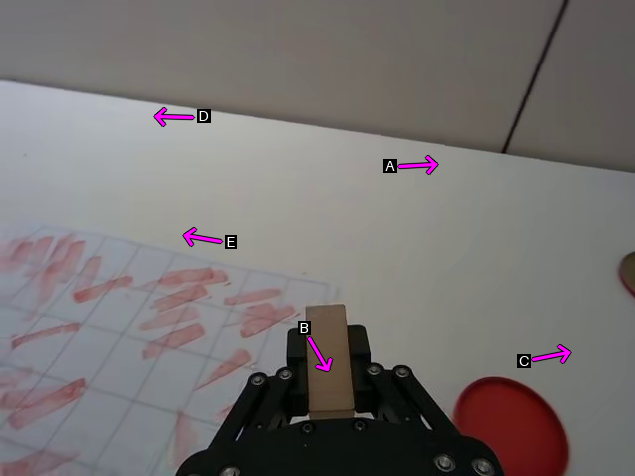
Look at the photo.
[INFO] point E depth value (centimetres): 34.1
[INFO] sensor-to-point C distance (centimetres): 26.5
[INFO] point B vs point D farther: point D
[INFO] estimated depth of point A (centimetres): 40.1
